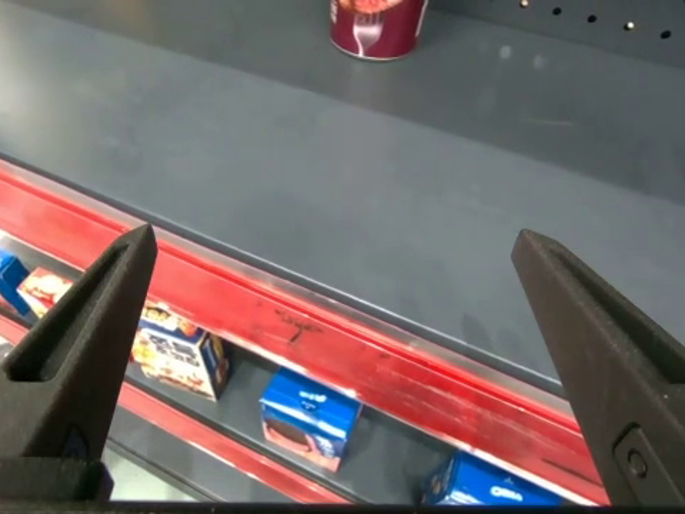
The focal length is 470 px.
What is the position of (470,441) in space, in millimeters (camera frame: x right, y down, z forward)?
(75, 109, 284)

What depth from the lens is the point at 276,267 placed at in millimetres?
258

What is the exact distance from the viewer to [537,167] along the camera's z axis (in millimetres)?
331

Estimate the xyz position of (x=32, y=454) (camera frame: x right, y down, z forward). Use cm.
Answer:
(-4.4, 2.8, 6.3)

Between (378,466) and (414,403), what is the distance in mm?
363

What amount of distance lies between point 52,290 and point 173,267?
0.418 metres

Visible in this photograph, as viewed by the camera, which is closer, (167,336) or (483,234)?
(483,234)

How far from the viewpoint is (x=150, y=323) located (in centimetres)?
51.1

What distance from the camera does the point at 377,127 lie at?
335 millimetres

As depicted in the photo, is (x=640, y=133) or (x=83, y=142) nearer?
(x=83, y=142)

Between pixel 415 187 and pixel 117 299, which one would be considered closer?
pixel 117 299

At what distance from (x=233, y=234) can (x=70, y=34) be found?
253 millimetres

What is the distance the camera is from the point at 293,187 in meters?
0.292

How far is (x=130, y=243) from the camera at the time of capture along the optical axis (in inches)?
4.15

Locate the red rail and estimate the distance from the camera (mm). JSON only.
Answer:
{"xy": [320, 326], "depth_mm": 267}

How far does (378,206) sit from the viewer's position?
0.292 metres

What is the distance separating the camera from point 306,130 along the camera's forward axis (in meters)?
0.324

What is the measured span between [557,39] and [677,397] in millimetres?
429
